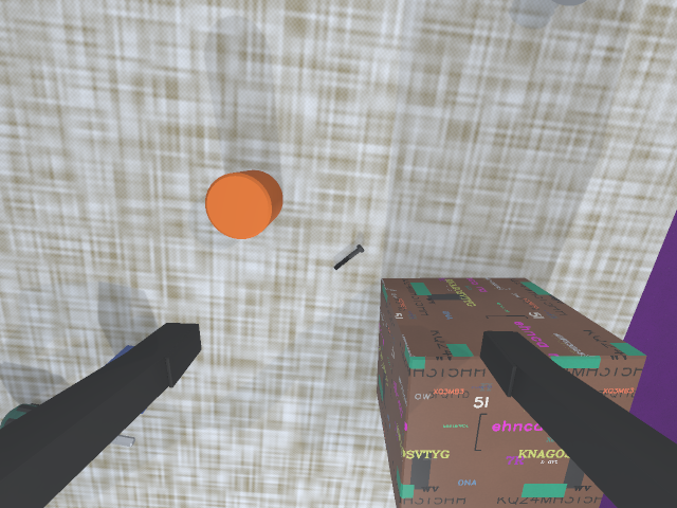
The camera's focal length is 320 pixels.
What planar move lines the claw up with the bolt at (349, 256), no forward motion in cm? Answer: 0.4 cm to the right, 0.2 cm up
What planar move lines the claw up with the spot at (252, 394), no forward motion in cm? Answer: 6.2 cm to the left, 9.8 cm down
What planar move lines the claw up with the box at (463, 406), no forward motion in cm? Answer: 4.8 cm to the right, 3.5 cm down
What planar move lines the claw up with the cylinder, no forward motion in cm? Answer: 4.5 cm to the left, 3.8 cm up
What planar move lines the claw up with the spot at (502, 150), no forward motion in cm? Answer: 8.8 cm to the right, 6.2 cm up
What planar move lines the claw up with the spot at (535, 200), no forward motion in cm? Answer: 11.1 cm to the right, 3.5 cm up
